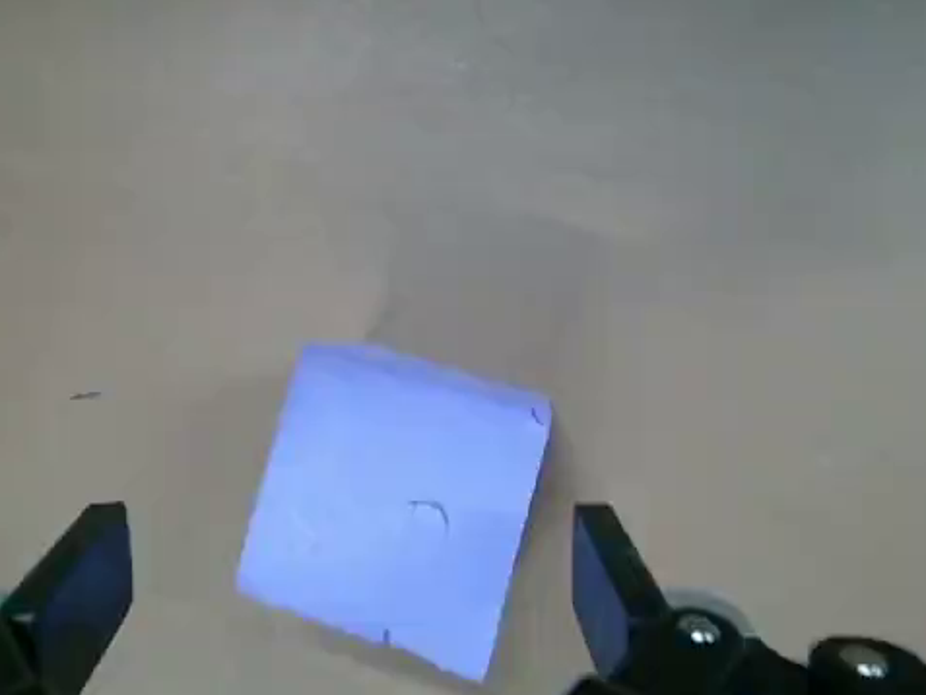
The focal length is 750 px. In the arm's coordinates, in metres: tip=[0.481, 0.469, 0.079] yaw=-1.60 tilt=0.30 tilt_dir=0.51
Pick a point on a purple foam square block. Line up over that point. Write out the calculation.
Purple foam square block: pixel (400, 503)
Spot straight below the gripper: (374, 494)
Error right in the image: about 0.006 m
Error up in the image: about -0.002 m
Image right, in the arm's axes = (cos(yaw), sin(yaw)) = (cos(-1.60), sin(-1.60)) = (-0.029, -1.000)
Image up, in the arm's axes = (-sin(yaw), cos(yaw)) = (1.000, -0.029)
Move = error right * image right + error up * image up = 0.006 * (-0.029, -1.000) + (-0.002) * (1.000, -0.029) = (-0.002, -0.006) m
Goal = tip + move = (0.481, 0.469) + (-0.002, -0.006) = (0.479, 0.463) m
Distance to move = sqrt((-0.002)^2 + (-0.006)^2) = 0.006 m
Lined up before the move (within 0.02 m)? 0.006 < 0.02, so yes
